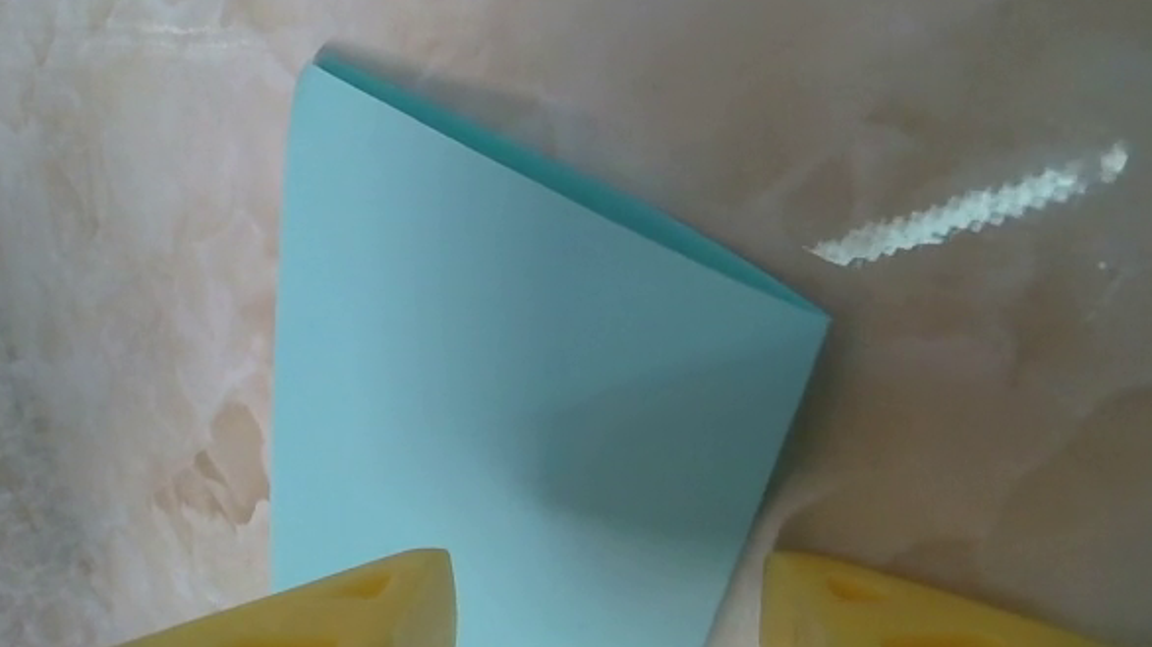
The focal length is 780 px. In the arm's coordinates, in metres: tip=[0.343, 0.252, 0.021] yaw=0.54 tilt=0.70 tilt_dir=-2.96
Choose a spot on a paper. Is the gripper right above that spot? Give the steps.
Paper: at (533, 378)
Spot straight below the gripper: (665, 544)
Error right in the image ≈ -0.021 m
Error up in the image ≈ 0.020 m
Image right, in the arm's axes = (cos(yaw), sin(yaw)) = (cos(0.54), sin(0.54)) = (0.858, 0.514)
Image up, in the arm's axes = (-sin(yaw), cos(yaw)) = (-0.514, 0.858)
Move = error right × image right + error up × image up = -0.021 × (0.858, 0.514) + 0.020 × (-0.514, 0.858) = (-0.028, 0.006) m
Target = tip + move = (0.343, 0.252) + (-0.028, 0.006) = (0.315, 0.258) m
Length of the move = √((-0.028)² + 0.006²) = 0.029 m
Lined up (within 0.02 m)? 0.029 ≥ 0.02, so no
